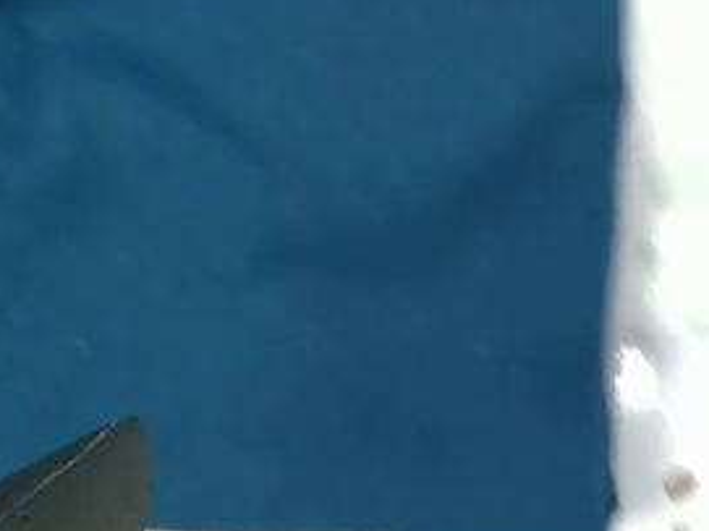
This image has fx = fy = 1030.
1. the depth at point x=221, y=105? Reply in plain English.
In this image, the depth of point x=221, y=105 is roughly 0.260 meters.
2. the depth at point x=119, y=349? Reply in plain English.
In this image, the depth of point x=119, y=349 is roughly 0.275 meters.
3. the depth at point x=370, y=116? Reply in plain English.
In this image, the depth of point x=370, y=116 is roughly 0.246 meters.
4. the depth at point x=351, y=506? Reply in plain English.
In this image, the depth of point x=351, y=506 is roughly 0.258 meters.
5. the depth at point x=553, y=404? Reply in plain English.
In this image, the depth of point x=553, y=404 is roughly 0.242 meters.
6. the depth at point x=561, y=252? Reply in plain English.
In this image, the depth of point x=561, y=252 is roughly 0.238 meters.
